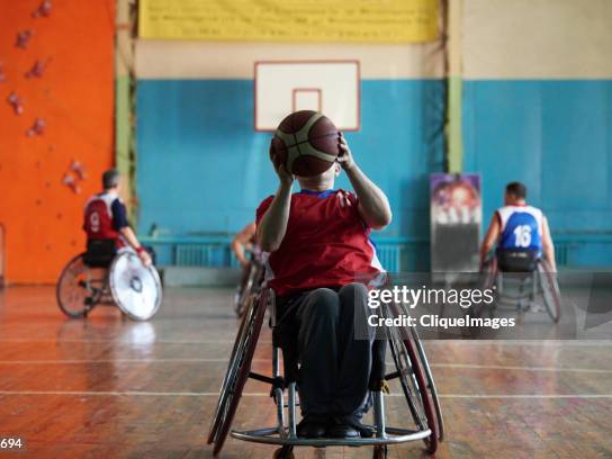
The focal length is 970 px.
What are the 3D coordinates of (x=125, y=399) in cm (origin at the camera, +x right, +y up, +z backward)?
(-83, -78, -443)

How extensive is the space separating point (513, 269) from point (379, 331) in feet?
17.5

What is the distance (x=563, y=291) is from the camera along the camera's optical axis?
1102 centimetres

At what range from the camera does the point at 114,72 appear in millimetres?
12903

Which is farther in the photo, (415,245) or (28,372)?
(415,245)

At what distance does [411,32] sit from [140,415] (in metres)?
9.50

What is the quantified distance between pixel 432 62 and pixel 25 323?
683 centimetres

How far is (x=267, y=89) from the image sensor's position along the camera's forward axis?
12.1 m

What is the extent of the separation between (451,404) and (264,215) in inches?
67.3

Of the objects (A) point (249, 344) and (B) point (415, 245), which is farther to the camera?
(B) point (415, 245)

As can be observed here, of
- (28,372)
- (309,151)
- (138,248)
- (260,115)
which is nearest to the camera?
(309,151)

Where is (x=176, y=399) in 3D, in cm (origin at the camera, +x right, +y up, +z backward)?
(-59, -78, -443)

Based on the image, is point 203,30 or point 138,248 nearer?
point 138,248

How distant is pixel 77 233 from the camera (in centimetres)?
1285

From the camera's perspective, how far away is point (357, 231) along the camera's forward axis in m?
3.15

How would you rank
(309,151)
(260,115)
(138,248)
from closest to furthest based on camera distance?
1. (309,151)
2. (138,248)
3. (260,115)

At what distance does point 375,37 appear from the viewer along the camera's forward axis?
41.5 ft

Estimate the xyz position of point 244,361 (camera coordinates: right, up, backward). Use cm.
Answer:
(-19, -40, -295)

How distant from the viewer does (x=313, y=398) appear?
9.59 feet

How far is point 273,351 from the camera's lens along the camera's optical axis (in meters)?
3.32

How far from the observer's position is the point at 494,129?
41.6ft

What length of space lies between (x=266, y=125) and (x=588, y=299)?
20.0 feet

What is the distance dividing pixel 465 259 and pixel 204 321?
197 inches
